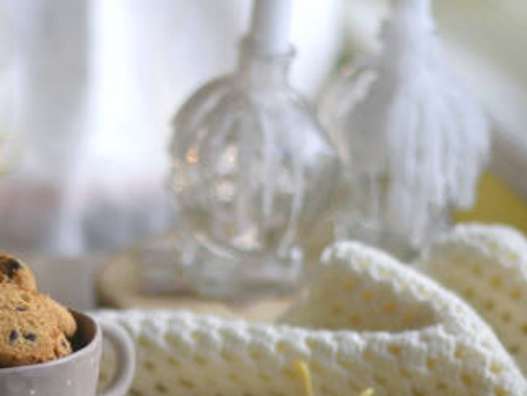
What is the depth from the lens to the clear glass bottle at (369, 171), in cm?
91.0
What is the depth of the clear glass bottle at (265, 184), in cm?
89.2
